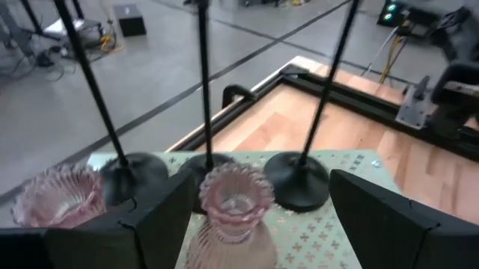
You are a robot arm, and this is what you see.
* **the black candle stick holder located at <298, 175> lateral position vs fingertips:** Right: 4.1 cm.
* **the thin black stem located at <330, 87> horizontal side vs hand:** Right.
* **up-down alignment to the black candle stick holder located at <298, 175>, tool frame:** Down: 5.3 cm.
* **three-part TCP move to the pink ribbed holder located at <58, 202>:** Left: 10.7 cm; down: 2.0 cm; forward: 1.0 cm.
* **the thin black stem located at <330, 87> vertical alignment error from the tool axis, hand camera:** Up: 3.0 cm.
